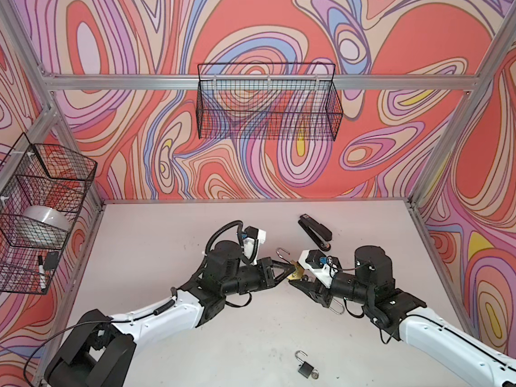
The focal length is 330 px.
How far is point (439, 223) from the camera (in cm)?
114.5
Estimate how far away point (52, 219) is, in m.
0.752
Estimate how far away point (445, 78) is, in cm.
93.5
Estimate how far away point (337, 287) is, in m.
0.708
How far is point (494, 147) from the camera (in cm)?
88.3
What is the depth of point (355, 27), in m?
0.858
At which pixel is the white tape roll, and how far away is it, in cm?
(45, 225), 70.7 cm
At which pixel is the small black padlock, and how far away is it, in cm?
(306, 369), 83.9 cm
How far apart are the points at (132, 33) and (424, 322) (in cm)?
93.3
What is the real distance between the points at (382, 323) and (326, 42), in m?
0.728
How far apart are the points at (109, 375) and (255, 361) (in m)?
0.498
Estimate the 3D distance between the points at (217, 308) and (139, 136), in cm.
68.7
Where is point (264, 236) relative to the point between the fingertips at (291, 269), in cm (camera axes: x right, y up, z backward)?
-6.6, 7.9, 2.0
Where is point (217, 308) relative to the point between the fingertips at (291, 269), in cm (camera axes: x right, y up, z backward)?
-16.6, -6.4, 13.6
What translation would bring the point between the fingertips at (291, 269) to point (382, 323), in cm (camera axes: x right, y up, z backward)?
13.9, -7.8, 19.1
